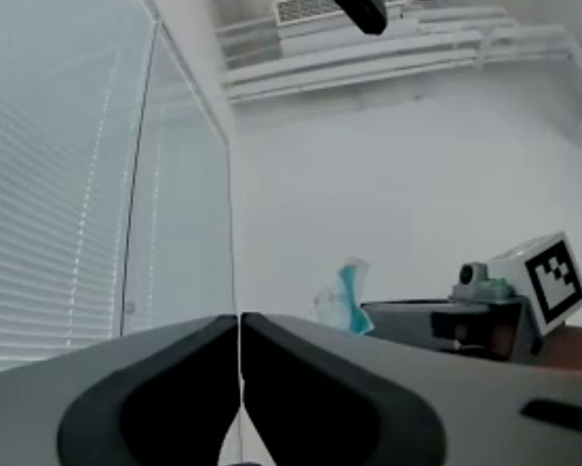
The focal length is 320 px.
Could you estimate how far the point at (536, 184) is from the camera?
approximately 206.5cm

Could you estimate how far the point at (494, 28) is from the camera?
approximately 185.0cm

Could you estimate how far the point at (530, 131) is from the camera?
approximately 218.5cm

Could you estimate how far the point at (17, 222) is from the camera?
approximately 47.0cm

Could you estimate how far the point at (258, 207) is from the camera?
approximately 219.9cm

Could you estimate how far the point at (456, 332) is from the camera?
approximately 25.7cm

